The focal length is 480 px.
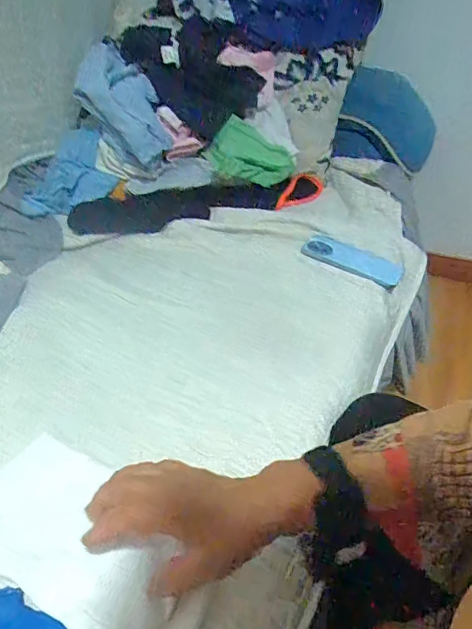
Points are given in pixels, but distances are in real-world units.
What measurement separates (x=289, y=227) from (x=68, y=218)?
0.405 meters

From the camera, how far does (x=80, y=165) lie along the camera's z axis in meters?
0.930

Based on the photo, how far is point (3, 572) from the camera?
36.8 cm

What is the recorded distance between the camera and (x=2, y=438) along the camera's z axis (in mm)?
473

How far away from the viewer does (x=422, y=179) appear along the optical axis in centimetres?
103.5

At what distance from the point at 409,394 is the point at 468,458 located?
612mm

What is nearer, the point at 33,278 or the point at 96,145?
the point at 33,278

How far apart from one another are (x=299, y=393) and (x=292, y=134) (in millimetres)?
670

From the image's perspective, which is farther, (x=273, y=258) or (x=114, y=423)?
(x=273, y=258)

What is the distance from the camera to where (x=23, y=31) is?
895 millimetres

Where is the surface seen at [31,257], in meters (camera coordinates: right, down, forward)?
(-0.327, -0.092, 0.765)

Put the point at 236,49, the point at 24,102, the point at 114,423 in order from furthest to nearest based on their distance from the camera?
the point at 236,49, the point at 24,102, the point at 114,423

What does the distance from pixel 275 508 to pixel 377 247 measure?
0.569m

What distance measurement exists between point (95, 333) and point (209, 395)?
0.604ft

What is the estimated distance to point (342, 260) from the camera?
2.581 ft

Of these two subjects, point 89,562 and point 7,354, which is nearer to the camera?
point 89,562

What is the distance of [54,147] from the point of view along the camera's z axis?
0.926m

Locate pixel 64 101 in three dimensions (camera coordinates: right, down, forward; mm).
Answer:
(-338, -421, 934)

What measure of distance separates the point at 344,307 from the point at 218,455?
1.079ft

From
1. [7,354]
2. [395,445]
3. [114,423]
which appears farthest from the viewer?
[7,354]

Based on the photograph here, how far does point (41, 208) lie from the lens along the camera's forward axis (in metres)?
0.843

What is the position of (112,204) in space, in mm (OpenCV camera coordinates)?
(-241, -214, 925)

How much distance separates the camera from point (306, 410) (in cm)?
55.0
